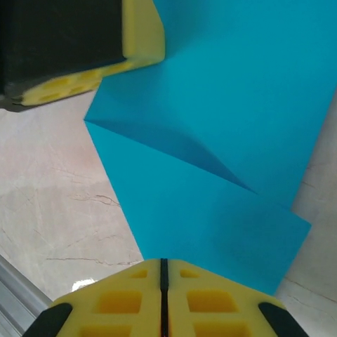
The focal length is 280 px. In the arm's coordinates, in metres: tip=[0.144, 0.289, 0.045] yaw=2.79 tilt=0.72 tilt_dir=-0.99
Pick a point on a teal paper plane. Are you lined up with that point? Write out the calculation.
Teal paper plane: at (234, 105)
Spot straight below the gripper: (204, 248)
Error right in the image ≈ 0.011 m
Error up in the image ≈ 0.059 m
Image right, in the arm's axes = (cos(yaw), sin(yaw)) = (cos(2.79), sin(2.79)) = (-0.939, 0.344)
Image up, in the arm's axes = (-sin(yaw), cos(yaw)) = (-0.344, -0.939)
Move = error right × image right + error up × image up = 0.011 × (-0.939, 0.344) + 0.059 × (-0.344, -0.939) = (-0.031, -0.052) m
Target = tip + move = (0.144, 0.289) + (-0.031, -0.052) = (0.113, 0.237) m
Distance to move = √((-0.031)² + (-0.052)²) = 0.061 m
Lined up (within 0.02 m)? 0.061 ≥ 0.02, so no
